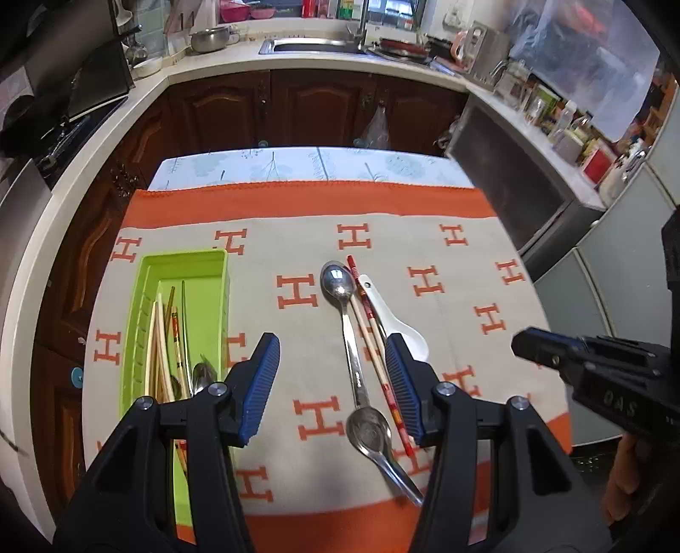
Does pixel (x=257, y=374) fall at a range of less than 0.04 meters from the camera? no
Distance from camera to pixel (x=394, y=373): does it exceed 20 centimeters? no
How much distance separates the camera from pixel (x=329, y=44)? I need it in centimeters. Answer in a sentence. Measured from the camera, pixel (x=329, y=44) is 85.0 centimeters away.
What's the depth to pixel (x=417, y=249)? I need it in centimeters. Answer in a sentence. From the viewpoint of this photo, pixel (x=417, y=249) is 37.2 centimeters away.
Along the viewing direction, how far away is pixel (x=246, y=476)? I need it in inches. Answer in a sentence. From the viewpoint of this photo, pixel (x=246, y=476) is 7.5 inches away.
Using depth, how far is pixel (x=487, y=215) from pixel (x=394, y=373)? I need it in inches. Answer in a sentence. Taking depth into account, pixel (x=487, y=215) and pixel (x=394, y=373) are 18.0 inches apart.
